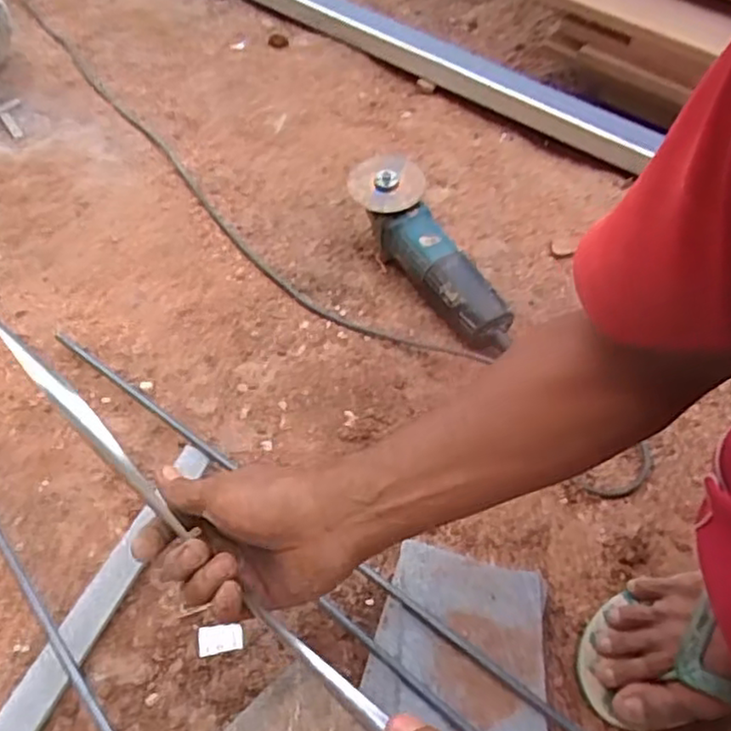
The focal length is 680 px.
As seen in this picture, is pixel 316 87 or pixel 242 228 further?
pixel 316 87

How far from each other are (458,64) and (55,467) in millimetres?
900

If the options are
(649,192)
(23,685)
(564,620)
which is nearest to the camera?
(649,192)

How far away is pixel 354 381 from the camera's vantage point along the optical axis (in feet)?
2.297

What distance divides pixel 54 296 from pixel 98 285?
45 millimetres

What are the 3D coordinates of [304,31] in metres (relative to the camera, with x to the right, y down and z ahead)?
(-0.103, -0.568, 1.182)

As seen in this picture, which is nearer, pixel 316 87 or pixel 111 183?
pixel 111 183

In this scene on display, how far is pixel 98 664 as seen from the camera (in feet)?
1.657

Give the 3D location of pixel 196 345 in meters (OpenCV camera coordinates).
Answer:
(-0.177, -0.020, 0.713)

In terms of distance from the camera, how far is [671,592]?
1.745 feet

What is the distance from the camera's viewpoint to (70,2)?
46.93 inches

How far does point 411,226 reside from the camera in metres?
0.788

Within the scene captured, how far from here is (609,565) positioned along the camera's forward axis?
58.0cm

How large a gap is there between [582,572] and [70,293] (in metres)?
0.588

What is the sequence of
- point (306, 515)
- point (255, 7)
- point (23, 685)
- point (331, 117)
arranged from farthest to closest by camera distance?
point (255, 7) > point (331, 117) > point (23, 685) > point (306, 515)

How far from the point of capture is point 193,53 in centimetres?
113.0

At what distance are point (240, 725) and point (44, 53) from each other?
1.040 m

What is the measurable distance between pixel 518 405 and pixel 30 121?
33.09 inches

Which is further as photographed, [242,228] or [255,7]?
[255,7]

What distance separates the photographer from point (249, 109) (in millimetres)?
1036

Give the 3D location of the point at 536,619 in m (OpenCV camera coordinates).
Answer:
(0.137, 0.202, 0.527)

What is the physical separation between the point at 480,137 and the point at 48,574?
84.5 centimetres

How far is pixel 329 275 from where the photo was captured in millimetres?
819
